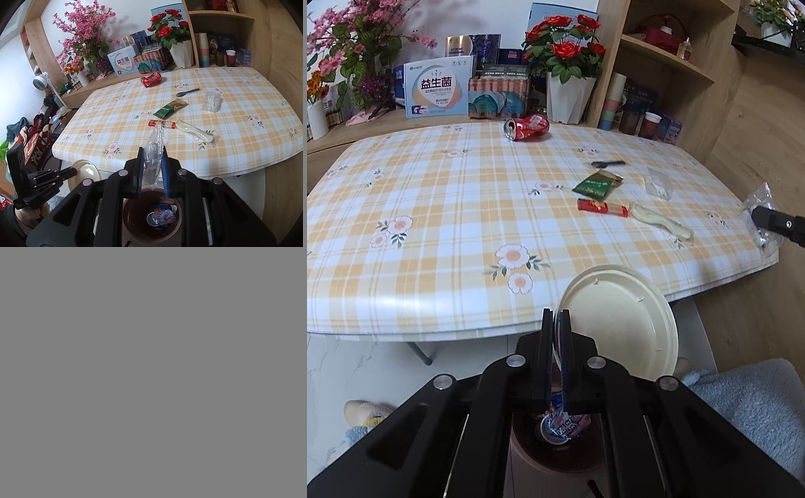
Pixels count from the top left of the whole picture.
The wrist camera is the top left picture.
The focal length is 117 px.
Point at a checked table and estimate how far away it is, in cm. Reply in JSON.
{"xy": [236, 148], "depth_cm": 23.3}
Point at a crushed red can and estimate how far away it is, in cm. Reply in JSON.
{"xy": [151, 78], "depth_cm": 56.3}
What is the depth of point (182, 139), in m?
0.31
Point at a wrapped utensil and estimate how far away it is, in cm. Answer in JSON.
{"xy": [196, 134], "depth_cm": 29.1}
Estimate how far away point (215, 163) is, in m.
0.23
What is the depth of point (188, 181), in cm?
6.6
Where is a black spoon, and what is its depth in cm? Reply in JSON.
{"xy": [187, 92], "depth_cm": 44.9}
